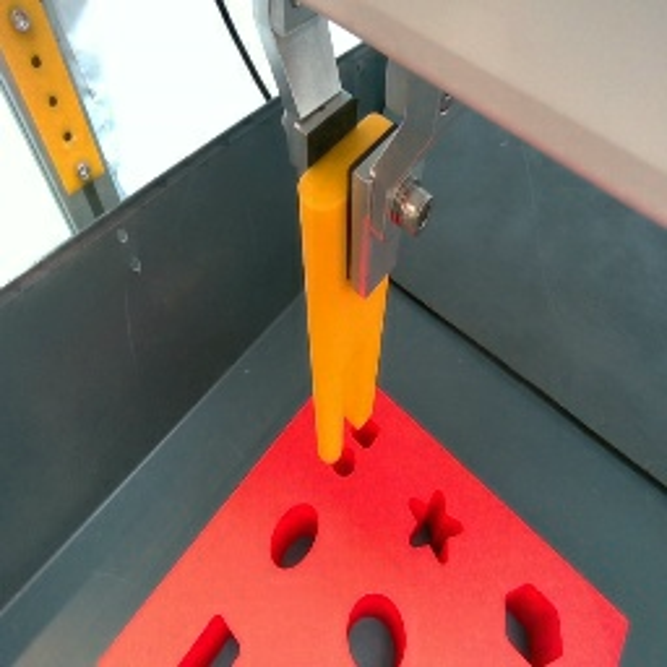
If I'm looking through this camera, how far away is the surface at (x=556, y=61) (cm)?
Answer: 6.2
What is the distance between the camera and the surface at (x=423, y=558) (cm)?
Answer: 26.2
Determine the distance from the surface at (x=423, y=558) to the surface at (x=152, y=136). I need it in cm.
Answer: 34.2
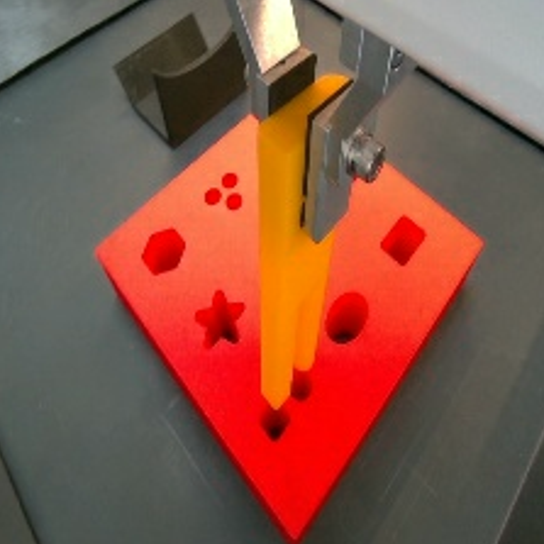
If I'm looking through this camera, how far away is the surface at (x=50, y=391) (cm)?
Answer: 31.5
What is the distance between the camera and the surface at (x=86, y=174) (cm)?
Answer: 42.1
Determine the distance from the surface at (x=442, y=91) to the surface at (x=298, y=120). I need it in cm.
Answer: 41.7
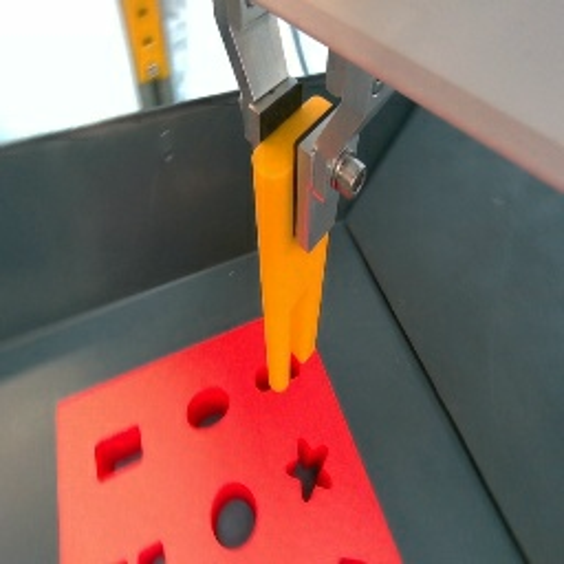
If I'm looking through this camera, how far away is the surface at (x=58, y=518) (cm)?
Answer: 29.1
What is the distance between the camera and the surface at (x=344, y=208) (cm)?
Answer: 46.5
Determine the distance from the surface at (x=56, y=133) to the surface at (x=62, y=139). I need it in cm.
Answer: 0.6
